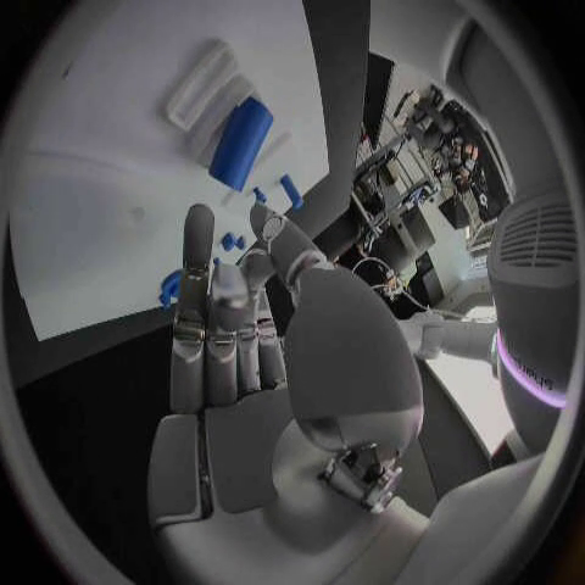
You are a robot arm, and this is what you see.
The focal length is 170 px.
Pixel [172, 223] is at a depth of 15.6 cm.
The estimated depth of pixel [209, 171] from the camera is 11.6 cm.
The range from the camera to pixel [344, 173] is 34.4 cm.
